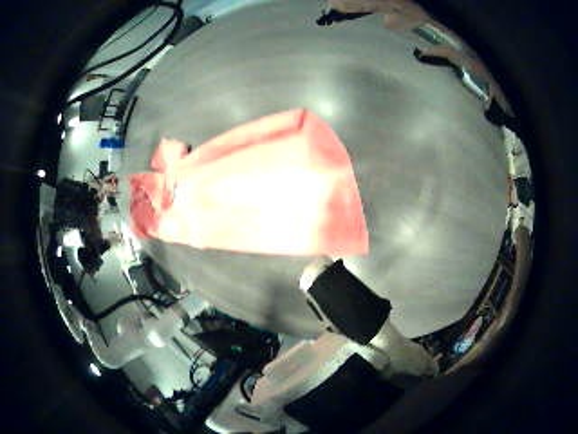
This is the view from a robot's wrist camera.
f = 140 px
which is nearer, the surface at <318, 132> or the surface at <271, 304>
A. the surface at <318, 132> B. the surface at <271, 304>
A
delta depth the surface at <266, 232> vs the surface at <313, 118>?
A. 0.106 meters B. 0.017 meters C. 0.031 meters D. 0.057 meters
D
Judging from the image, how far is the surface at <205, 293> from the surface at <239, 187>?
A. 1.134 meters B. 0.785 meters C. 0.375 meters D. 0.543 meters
C
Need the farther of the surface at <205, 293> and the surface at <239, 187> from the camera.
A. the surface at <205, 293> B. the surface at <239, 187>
A
